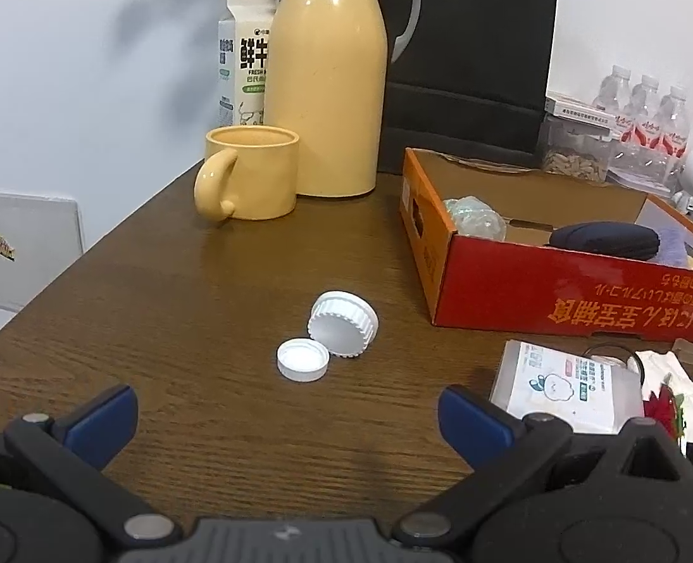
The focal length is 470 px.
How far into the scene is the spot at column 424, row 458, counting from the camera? Close to 22.5cm.
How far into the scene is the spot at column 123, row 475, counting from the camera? Close to 19.0cm.
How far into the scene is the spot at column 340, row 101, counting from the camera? Close to 48.0cm.
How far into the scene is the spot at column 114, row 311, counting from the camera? Close to 30.0cm.
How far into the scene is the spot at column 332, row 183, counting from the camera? Close to 51.9cm.
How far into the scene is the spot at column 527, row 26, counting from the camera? Close to 54.0cm.
